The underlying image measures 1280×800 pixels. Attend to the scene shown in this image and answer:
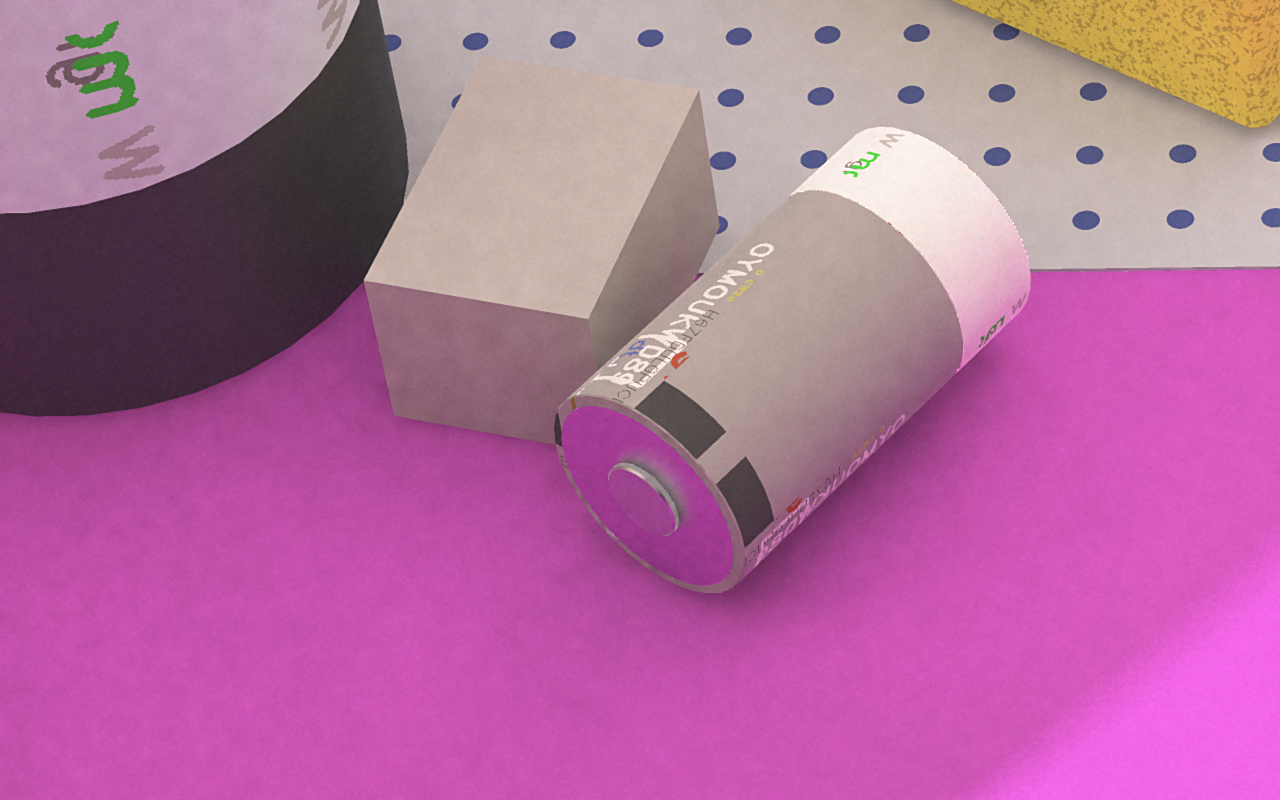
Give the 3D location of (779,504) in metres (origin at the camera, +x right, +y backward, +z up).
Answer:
(0.018, -0.637, -0.014)

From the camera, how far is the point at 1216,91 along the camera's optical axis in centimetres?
69.7

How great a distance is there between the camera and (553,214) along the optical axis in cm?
66.7

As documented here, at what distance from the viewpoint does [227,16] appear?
2.134 ft

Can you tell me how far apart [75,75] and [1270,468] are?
6.57 inches

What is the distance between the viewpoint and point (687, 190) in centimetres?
68.3

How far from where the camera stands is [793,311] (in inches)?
25.24

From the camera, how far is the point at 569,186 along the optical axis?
670mm

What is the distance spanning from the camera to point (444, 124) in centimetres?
72.1

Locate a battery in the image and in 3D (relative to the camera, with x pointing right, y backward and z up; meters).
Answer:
(793, 359), at (0.020, -0.638, 0.005)

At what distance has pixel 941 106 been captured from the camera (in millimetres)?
712

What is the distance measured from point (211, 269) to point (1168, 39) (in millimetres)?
140

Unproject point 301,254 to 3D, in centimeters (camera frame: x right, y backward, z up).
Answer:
(-4.7, -68.5, 2.0)

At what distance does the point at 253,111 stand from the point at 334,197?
1.07 inches

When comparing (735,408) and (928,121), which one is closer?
(735,408)

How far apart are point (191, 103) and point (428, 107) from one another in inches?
2.96

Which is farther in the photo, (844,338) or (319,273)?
(319,273)
